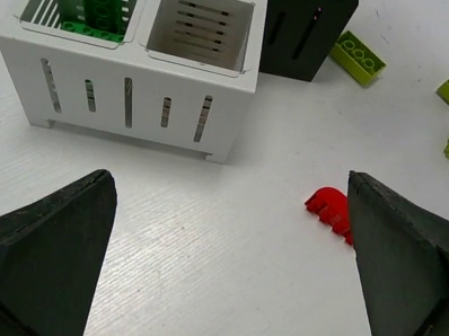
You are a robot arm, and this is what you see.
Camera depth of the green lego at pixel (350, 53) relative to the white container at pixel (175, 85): farther.
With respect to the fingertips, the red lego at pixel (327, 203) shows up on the right side of the frame.
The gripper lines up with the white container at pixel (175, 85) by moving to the left.
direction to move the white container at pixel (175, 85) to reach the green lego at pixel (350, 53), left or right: right
